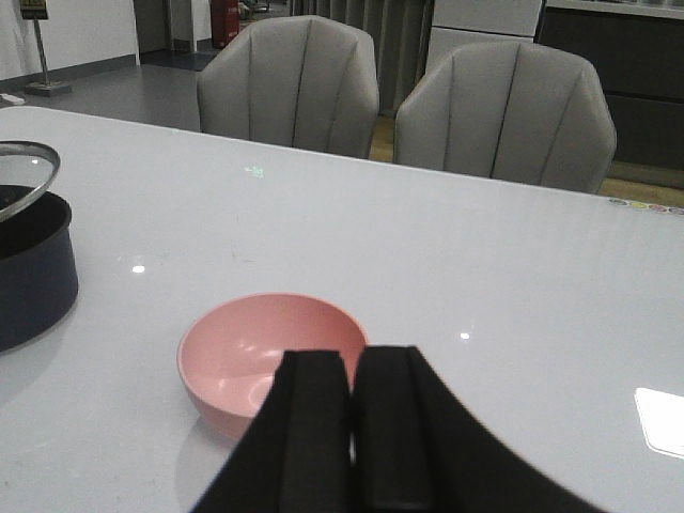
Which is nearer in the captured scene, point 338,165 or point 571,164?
point 338,165

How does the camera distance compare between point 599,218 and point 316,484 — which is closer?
point 316,484

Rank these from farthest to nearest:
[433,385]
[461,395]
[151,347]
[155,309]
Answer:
[155,309] > [151,347] > [461,395] > [433,385]

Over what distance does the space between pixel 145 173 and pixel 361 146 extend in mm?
618

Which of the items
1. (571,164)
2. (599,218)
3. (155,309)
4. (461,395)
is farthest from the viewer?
(571,164)

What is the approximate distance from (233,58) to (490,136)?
0.677m

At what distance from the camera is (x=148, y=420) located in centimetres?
38.0

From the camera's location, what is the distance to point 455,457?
7.3 centimetres

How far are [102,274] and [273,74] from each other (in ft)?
3.222

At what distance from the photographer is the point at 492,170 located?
51.03 inches

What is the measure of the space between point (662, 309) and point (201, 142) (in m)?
0.733

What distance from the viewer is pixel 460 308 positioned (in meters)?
0.532

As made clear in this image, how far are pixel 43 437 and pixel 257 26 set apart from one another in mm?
1248

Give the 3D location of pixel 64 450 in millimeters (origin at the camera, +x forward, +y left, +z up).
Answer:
(354, 183, -138)

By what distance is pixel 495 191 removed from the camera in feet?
2.667

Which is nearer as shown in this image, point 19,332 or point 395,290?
point 19,332

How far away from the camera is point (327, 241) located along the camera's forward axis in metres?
0.640

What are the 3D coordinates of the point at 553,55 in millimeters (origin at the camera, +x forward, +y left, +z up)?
(1216, -490, 433)

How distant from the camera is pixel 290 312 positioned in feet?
1.395

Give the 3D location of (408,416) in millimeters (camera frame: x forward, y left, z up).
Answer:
(89, -12, -29)

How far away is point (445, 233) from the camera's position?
677 mm

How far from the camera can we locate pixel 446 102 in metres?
1.247

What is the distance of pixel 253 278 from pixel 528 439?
11.91 inches
